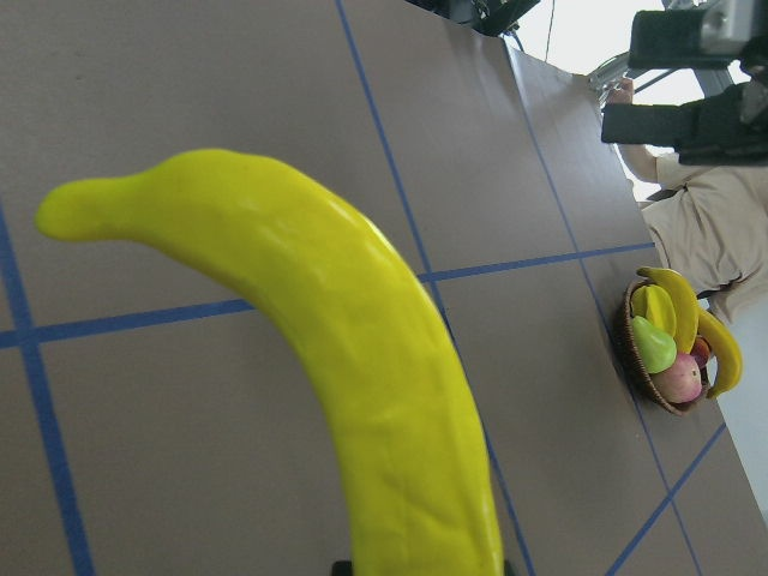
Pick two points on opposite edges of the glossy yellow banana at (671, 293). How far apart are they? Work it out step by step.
True span ≈ 12.9 cm
Edge pixels: (658, 268), (695, 338)
Span in pixels = √((695 − 658)² + (338 − 268)²) = 79 px
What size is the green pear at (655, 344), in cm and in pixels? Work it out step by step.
True span ≈ 8.0 cm
Edge pixels: (647, 319), (664, 369)
Span in pixels = √((664 − 647)² + (369 − 319)²) = 53 px
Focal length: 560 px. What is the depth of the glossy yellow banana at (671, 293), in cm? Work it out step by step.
Depth = focal length × true span / span in pixels = 560 × 12.9 / 79 = 91.4 cm
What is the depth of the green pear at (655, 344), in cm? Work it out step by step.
Depth = focal length × true span / span in pixels = 560 × 8.0 / 53 = 84.5 cm
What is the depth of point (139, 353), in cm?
37.2
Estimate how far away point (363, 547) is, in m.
0.131
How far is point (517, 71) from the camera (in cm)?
98.1
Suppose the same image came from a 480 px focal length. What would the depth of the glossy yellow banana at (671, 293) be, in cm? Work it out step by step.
Depth = focal length × true span / span in pixels = 480 × 12.9 / 79 = 78.4 cm
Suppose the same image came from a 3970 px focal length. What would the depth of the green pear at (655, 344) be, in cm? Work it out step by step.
Depth = focal length × true span / span in pixels = 3970 × 8.0 / 53 = 599.2 cm
